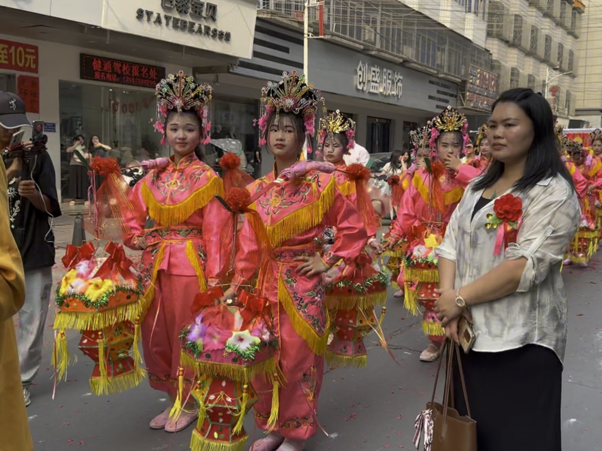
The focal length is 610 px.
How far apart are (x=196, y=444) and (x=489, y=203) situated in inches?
62.7

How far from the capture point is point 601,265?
31.7ft

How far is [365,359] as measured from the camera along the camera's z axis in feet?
12.6

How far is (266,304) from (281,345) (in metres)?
0.41

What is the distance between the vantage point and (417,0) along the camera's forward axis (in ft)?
75.4

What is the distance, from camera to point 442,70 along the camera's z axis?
25500 mm

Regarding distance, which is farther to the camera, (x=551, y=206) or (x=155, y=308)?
(x=155, y=308)

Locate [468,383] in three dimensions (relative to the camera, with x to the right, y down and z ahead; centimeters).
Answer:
(65, 61, 236)

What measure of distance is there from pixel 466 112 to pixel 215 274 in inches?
1132

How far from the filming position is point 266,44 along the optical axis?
15688mm

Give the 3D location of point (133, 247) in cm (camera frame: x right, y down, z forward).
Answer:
(-102, 14, 369)

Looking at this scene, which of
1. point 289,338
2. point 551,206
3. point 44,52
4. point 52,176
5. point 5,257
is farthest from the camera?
point 44,52

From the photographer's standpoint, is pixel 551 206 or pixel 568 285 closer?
pixel 551 206

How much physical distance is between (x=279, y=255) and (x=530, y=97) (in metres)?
1.45

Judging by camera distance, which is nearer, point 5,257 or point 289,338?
point 5,257

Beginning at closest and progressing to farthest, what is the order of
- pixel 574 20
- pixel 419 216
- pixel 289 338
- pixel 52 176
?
pixel 289 338, pixel 52 176, pixel 419 216, pixel 574 20

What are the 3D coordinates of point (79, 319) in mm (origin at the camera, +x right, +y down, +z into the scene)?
(-1151, 490, 3154)

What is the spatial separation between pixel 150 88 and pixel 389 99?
10.5 m

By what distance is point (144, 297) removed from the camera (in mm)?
3504

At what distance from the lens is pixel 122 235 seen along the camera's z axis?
144 inches

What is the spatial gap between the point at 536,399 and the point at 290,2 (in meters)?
15.9

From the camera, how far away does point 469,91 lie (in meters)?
28.1

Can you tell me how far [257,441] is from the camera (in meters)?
3.40
